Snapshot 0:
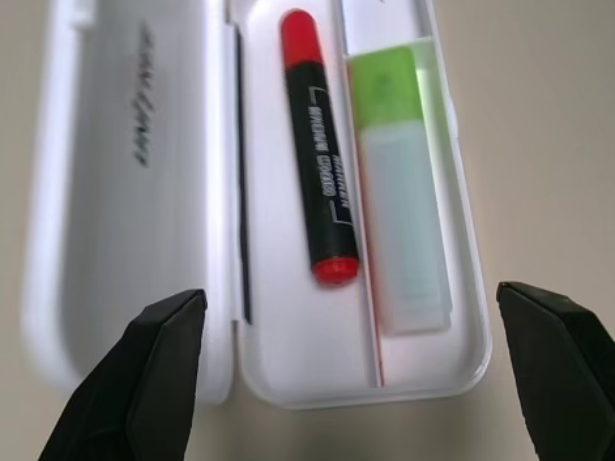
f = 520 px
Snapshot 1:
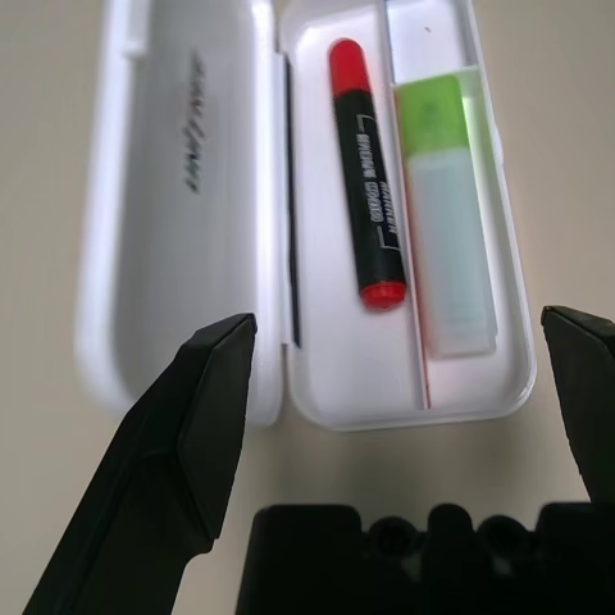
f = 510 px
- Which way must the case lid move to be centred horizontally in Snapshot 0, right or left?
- right
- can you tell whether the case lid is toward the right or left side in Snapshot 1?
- left
